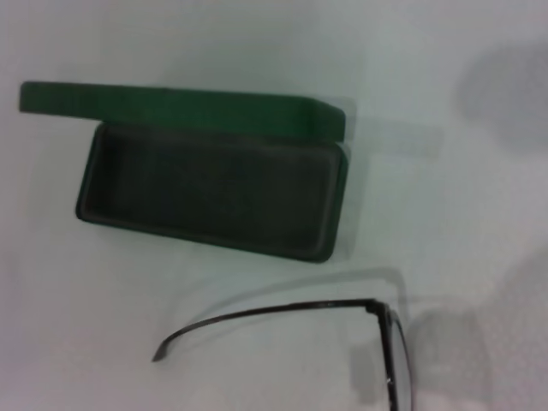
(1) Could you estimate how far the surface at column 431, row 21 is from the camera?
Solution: 29.4 cm.
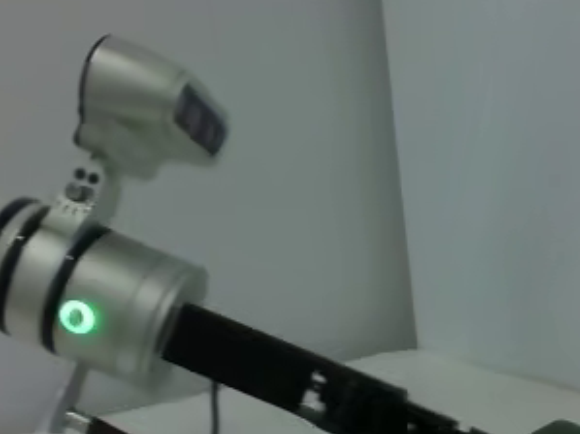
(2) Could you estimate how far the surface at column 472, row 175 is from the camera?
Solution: 87.0 cm.
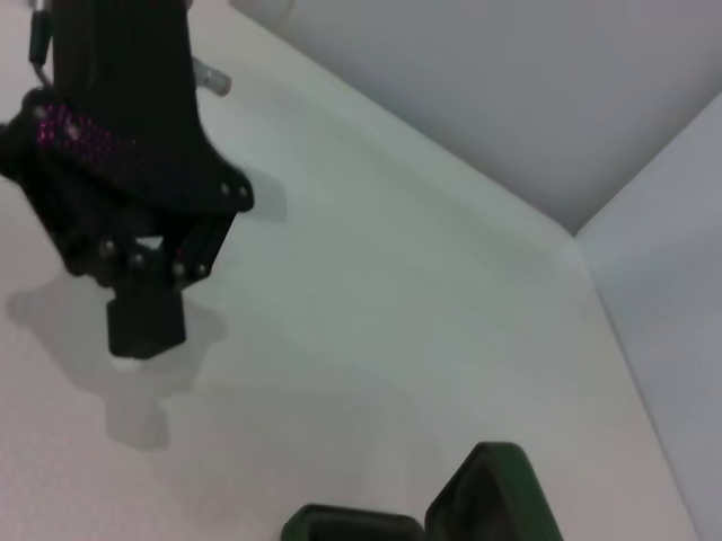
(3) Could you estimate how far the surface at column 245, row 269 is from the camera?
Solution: 41.6 cm.
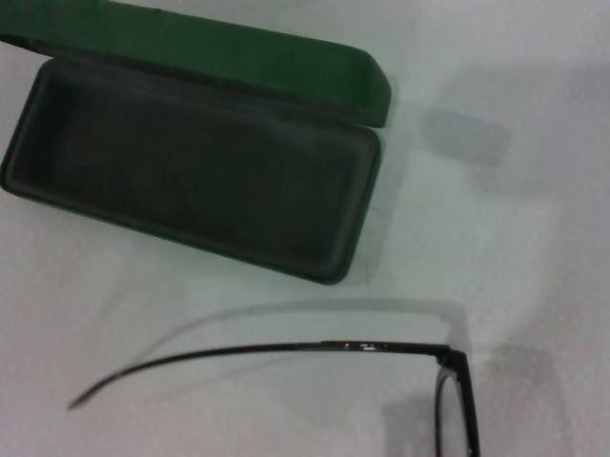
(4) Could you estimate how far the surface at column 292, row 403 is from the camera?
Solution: 23.1 cm.
